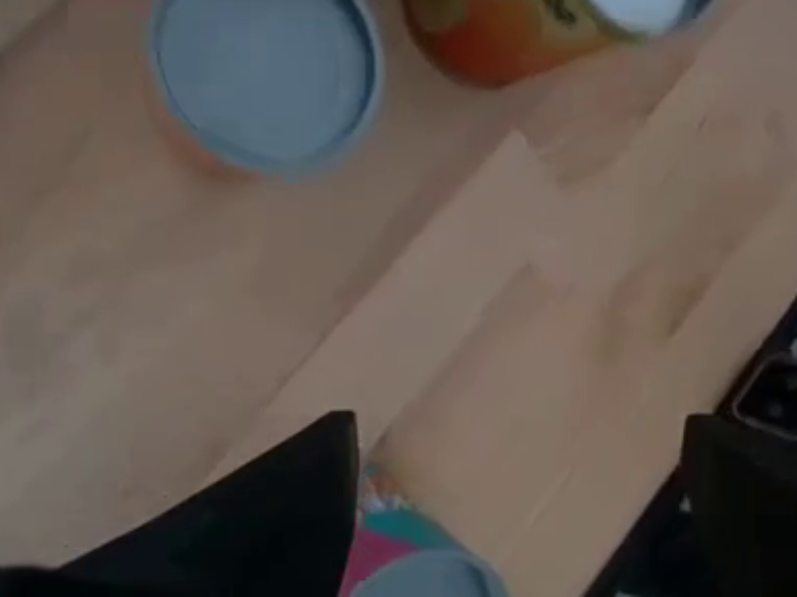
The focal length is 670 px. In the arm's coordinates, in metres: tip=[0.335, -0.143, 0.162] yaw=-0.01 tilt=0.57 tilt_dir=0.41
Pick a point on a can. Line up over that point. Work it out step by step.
Can: at (508, 11)
Where the gripper would land: (274, 333)
Gap right in the image ≈ 0.057 m
Gap up in the image ≈ 0.104 m
Image right, in the arm's axes = (cos(yaw), sin(yaw)) = (cos(-0.01), sin(-0.01)) = (1.000, -0.010)
Image up, in the arm's axes = (-sin(yaw), cos(yaw)) = (0.010, 1.000)
Move = gap right · image right + gap up · image up = 0.057 · (1.000, -0.010) + 0.104 · (0.010, 1.000) = (0.058, 0.103) m
Target = tip + move = (0.335, -0.143) + (0.058, 0.103) = (0.393, -0.040) m
Length of the move = √(0.058² + 0.103²) = 0.118 m
Already lined up (within 0.02 m)? 0.118 ≥ 0.02, so no
